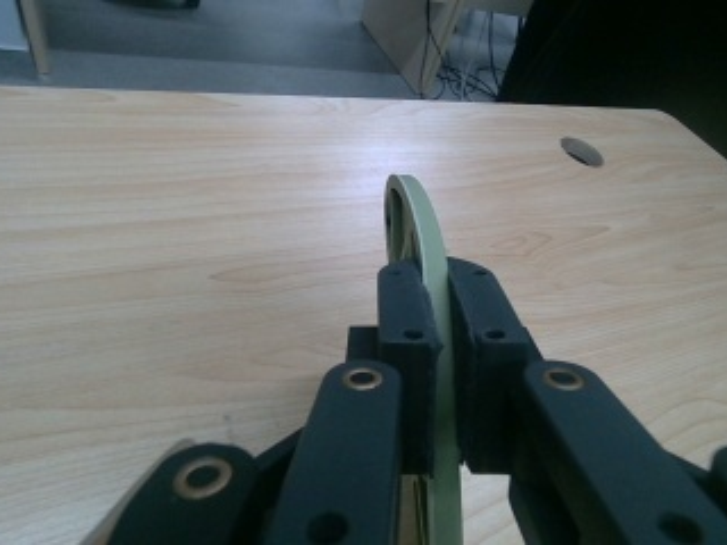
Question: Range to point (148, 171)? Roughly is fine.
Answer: About 31 centimetres

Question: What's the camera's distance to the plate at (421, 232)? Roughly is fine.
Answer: About 12 centimetres

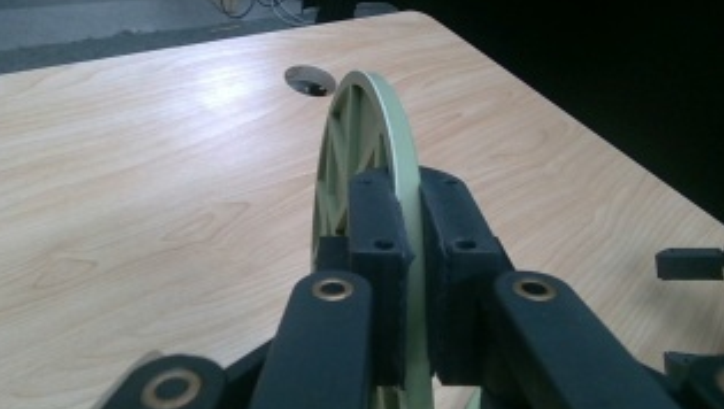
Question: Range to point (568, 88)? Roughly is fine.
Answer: About 93 centimetres

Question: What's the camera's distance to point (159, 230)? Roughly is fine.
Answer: About 30 centimetres

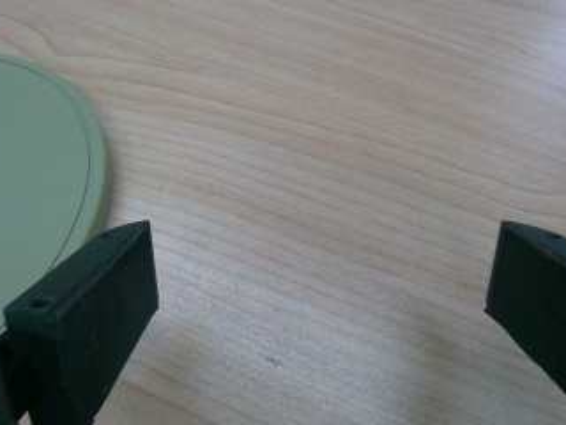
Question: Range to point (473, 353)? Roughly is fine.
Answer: About 11 centimetres

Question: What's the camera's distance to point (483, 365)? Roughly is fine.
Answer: About 11 centimetres

